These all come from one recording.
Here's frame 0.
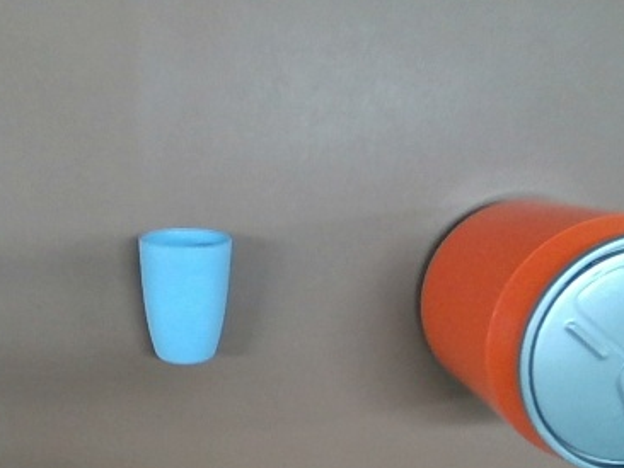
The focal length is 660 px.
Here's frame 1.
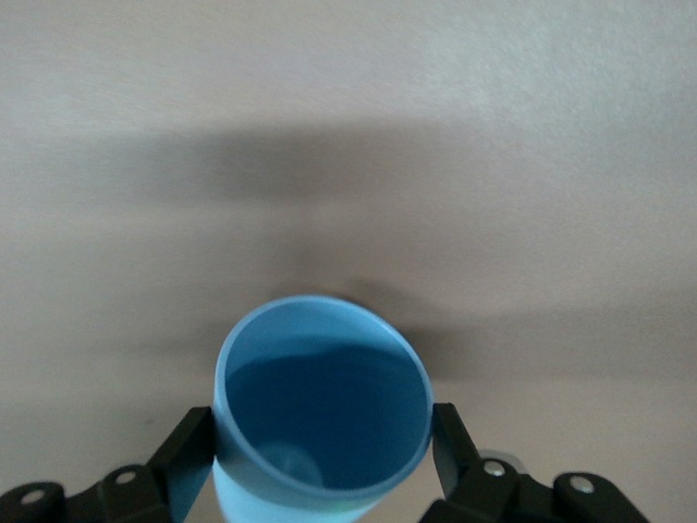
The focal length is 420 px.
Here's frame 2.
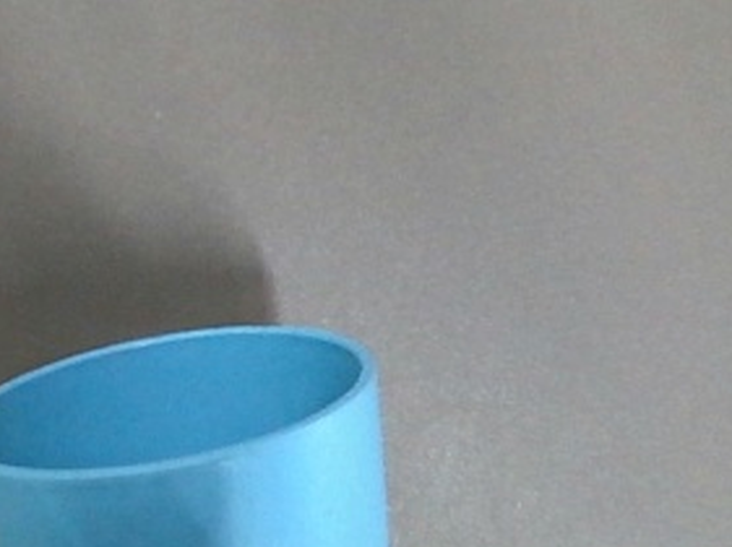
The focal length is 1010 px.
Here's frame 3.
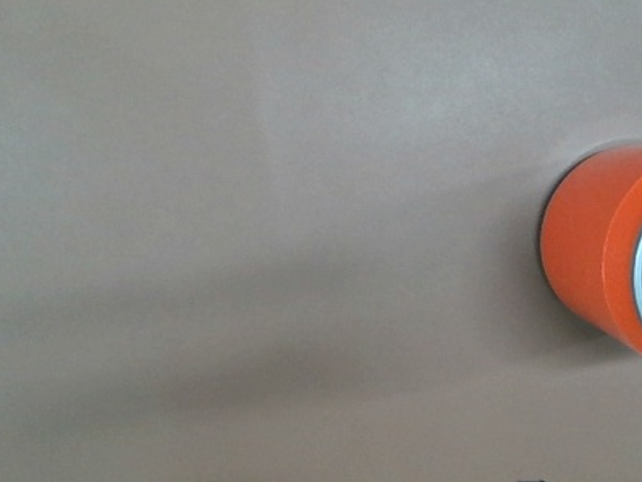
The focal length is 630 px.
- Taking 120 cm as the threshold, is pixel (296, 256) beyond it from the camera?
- No
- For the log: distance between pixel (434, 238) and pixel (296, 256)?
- 13.8 cm
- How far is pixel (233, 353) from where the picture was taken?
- 64.8 cm
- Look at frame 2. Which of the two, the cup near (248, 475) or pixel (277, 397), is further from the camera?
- Pixel (277, 397)
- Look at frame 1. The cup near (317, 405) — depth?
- 20.0 cm
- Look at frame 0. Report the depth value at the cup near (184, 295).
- 53.2 cm
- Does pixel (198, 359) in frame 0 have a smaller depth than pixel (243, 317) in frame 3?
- Yes
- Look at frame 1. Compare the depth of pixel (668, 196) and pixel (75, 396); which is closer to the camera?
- Pixel (668, 196)
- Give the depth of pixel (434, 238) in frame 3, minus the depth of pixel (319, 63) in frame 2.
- 38.8 cm
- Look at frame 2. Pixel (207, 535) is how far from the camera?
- 15.2 cm
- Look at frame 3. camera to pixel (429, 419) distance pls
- 64.3 cm
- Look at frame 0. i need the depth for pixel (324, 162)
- 59.9 cm
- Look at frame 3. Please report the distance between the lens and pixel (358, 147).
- 61.3 cm
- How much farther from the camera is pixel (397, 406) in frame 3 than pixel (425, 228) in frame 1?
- 46.4 cm
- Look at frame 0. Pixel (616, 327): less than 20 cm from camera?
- No
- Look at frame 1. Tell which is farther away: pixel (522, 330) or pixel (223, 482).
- Pixel (522, 330)
